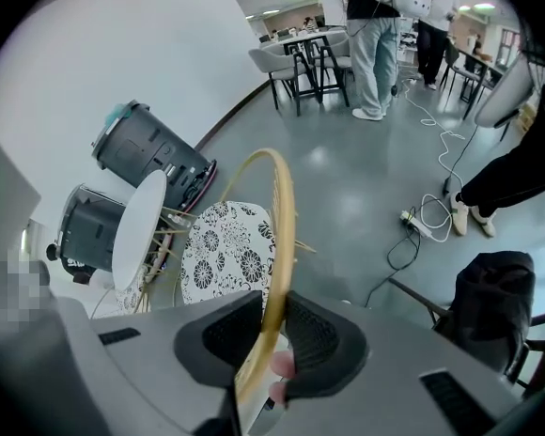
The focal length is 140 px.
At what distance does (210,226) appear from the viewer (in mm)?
497

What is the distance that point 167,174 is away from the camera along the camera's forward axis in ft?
3.449

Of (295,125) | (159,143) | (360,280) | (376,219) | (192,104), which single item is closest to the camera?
(360,280)

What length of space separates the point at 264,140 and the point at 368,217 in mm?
1208

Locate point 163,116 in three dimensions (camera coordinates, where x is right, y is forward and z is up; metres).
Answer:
(-1.322, 1.284, 1.234)

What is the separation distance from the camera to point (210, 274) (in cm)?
44.2

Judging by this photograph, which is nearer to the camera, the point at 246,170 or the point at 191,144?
the point at 246,170

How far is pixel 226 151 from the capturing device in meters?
1.548

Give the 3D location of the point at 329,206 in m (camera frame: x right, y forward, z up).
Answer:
(0.359, 0.860, 0.076)

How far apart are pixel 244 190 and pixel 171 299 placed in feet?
3.937

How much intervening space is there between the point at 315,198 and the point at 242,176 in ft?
2.307

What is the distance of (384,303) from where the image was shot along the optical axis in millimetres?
536

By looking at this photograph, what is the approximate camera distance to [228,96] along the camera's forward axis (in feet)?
5.771

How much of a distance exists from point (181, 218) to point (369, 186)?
1.557 m

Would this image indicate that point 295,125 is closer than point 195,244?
No

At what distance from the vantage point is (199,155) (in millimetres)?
1241

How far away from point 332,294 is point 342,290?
58 millimetres

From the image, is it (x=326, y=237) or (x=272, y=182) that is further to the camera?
(x=272, y=182)

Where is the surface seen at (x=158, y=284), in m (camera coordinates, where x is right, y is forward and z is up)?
(-1.195, 1.172, -0.680)

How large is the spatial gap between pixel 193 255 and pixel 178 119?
1.908m

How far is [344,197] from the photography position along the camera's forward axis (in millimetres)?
845

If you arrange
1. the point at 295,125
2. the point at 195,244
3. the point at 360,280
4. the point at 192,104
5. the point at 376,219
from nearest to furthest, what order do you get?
the point at 195,244, the point at 360,280, the point at 376,219, the point at 295,125, the point at 192,104

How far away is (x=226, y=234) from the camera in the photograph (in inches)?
18.02
